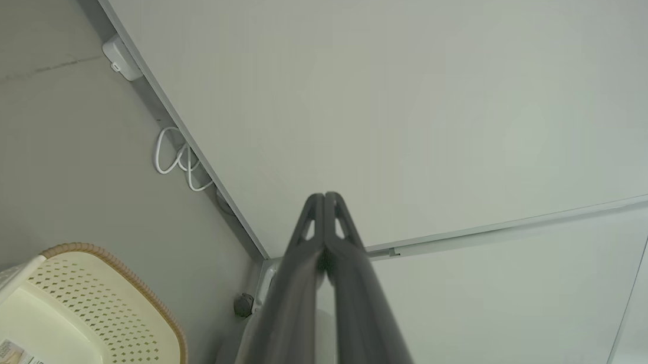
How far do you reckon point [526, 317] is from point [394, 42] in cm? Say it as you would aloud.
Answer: one hundred fifteen centimetres
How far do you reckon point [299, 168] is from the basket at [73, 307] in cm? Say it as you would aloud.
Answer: fifty-three centimetres
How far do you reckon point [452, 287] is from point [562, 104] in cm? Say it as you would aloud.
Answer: sixty-nine centimetres
